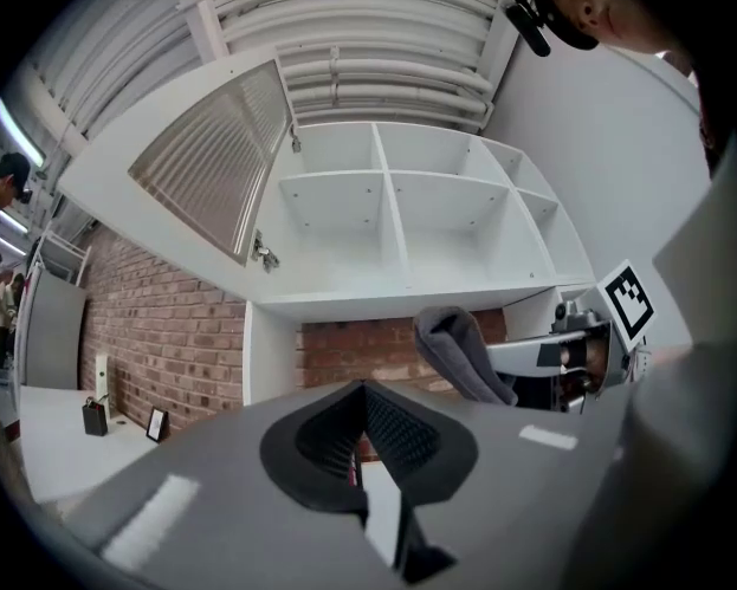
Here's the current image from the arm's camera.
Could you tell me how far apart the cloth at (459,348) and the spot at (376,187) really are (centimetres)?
Somewhere around 45.4 cm.
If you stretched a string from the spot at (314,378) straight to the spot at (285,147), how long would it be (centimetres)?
Roughly 71.3 cm.
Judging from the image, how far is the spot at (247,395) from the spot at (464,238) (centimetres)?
That's roughly 80.3 cm.
